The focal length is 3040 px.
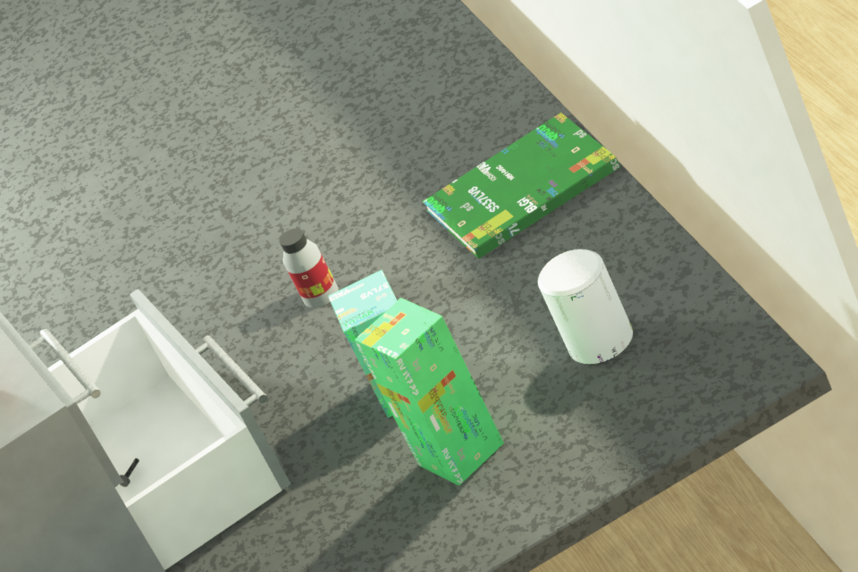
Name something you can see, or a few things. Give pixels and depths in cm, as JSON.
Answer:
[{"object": "book", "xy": [520, 185], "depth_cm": 358.9}, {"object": "bottle", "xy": [307, 268], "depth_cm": 354.6}]

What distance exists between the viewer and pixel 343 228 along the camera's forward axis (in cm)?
368.3

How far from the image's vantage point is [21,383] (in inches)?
126.43

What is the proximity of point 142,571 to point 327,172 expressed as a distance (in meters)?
0.697

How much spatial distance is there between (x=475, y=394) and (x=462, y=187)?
46.9 centimetres

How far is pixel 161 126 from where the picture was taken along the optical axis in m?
4.012

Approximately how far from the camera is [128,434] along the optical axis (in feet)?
11.534

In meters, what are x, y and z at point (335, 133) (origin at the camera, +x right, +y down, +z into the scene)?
(-0.118, -0.193, 3.846)

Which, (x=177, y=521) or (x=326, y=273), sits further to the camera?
(x=326, y=273)

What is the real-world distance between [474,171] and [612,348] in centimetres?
42.9

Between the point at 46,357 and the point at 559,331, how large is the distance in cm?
72.9

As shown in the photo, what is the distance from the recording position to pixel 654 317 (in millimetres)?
3338

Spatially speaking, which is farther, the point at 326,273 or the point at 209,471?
the point at 326,273

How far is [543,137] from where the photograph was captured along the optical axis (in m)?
3.646

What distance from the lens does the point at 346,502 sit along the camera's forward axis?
10.806 ft

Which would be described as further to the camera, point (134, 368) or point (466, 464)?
point (134, 368)

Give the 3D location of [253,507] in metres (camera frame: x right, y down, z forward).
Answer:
(-0.192, 0.242, 3.332)

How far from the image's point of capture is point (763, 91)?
9.908ft
